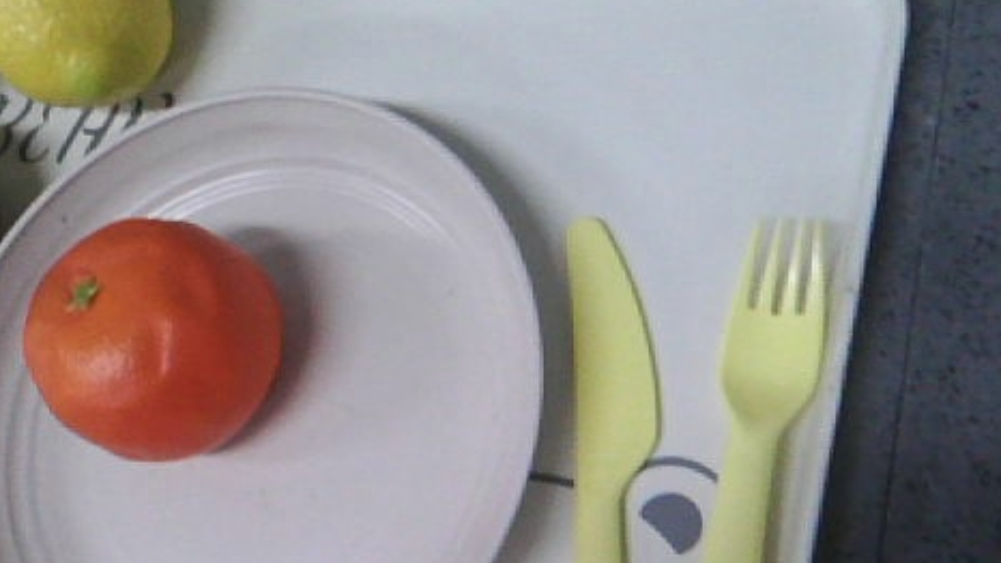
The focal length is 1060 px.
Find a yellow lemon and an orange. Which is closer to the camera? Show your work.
Yellow lemon: at (63, 1), depth ≈ 31.6 cm
Orange: at (153, 319), depth ≈ 27.2 cm
Depths: 27.2 < 31.6
Closer to the camera: orange
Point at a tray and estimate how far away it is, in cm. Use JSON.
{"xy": [679, 82], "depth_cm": 30.5}
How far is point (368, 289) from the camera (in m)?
0.322
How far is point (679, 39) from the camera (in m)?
0.308
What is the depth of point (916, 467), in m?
0.265
